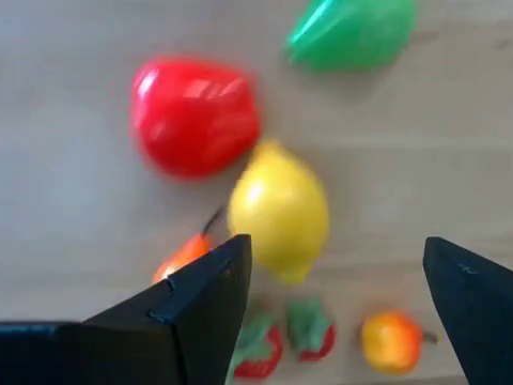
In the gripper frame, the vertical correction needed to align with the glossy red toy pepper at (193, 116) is 4 cm up.
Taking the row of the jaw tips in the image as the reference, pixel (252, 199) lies above it.
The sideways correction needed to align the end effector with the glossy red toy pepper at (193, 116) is 6 cm left.
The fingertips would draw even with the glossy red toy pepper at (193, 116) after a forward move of 5 cm.
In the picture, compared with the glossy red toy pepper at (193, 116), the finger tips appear lower.
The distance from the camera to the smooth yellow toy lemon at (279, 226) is 14 cm.
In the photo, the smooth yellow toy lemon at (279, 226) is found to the left of the gripper.
